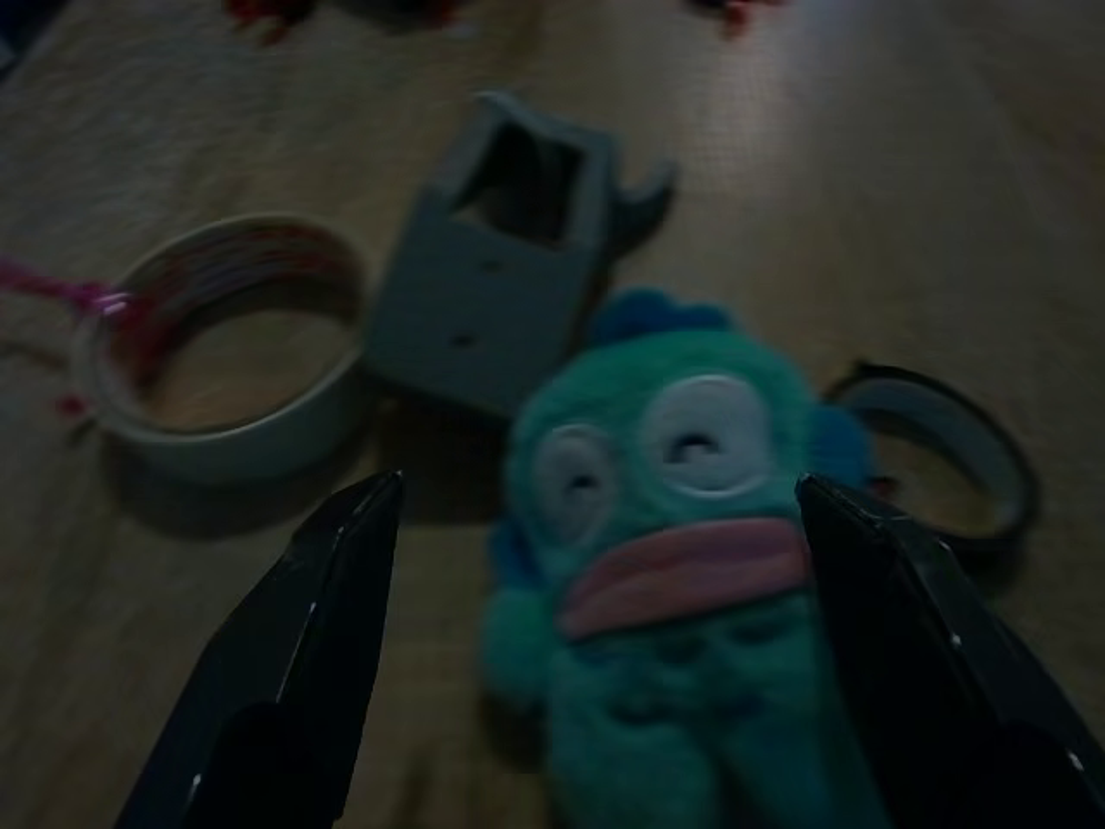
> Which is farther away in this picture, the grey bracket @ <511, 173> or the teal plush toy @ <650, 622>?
the grey bracket
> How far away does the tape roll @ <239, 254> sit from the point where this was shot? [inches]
8.6 inches
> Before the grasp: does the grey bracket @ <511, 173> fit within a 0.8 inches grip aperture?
no
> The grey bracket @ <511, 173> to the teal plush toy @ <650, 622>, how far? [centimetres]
13.9 centimetres
